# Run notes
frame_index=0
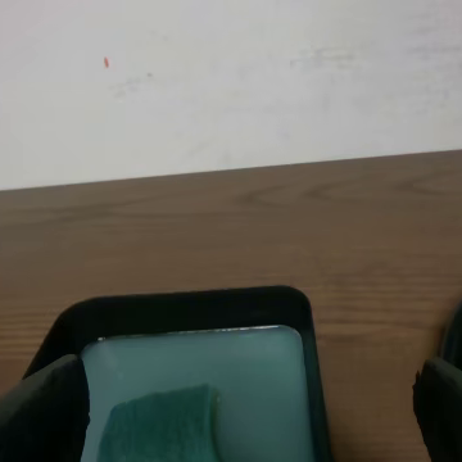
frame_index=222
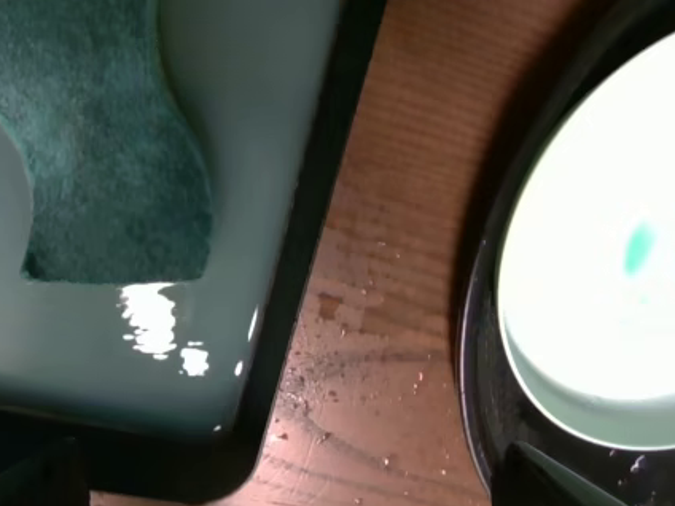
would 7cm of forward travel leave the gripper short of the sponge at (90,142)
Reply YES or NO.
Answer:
YES
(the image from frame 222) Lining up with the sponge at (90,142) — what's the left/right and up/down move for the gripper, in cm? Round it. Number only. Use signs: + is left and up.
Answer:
(7, 4)
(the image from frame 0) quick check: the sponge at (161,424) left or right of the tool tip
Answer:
left
